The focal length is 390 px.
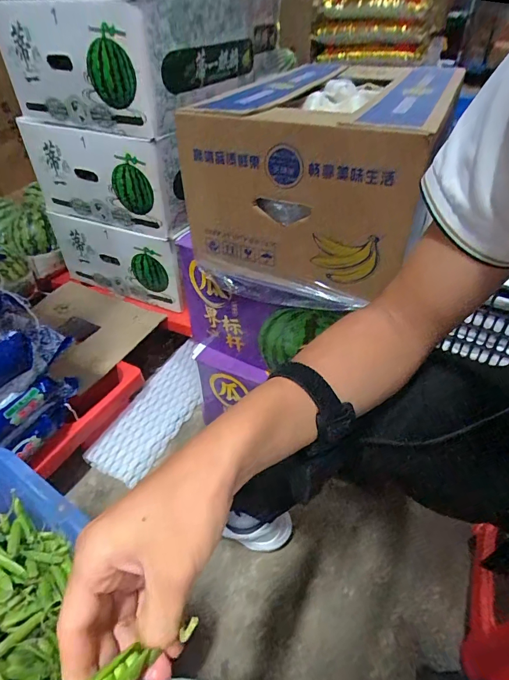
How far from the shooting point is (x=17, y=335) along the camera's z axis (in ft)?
2.280

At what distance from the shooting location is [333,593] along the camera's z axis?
71.9 centimetres

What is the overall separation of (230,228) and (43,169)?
0.753m

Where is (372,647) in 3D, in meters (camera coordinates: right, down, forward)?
(0.197, 0.512, 0.657)

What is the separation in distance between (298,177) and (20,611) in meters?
0.686

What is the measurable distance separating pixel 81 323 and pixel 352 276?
0.838 meters

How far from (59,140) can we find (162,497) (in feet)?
3.430

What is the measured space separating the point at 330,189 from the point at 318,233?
0.190 feet

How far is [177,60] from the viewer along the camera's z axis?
2.653ft

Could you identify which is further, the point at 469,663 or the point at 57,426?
the point at 57,426

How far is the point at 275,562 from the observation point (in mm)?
753

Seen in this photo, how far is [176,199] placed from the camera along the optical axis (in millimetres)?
997

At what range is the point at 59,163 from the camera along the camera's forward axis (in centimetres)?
101.0

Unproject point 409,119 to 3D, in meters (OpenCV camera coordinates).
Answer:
(0.193, -0.274, 0.490)

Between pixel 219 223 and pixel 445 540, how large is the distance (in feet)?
2.377

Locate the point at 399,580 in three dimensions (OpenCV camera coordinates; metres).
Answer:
(0.269, 0.445, 0.729)

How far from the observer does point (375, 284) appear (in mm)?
538

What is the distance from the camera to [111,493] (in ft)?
2.880

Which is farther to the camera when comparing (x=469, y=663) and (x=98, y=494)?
(x=98, y=494)

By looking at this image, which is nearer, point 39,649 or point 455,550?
point 39,649

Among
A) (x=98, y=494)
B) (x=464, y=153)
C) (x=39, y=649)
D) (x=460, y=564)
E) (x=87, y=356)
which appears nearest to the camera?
(x=464, y=153)

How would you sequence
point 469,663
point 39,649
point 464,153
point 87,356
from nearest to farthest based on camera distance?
point 464,153 < point 39,649 < point 469,663 < point 87,356

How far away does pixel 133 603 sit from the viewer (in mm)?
242
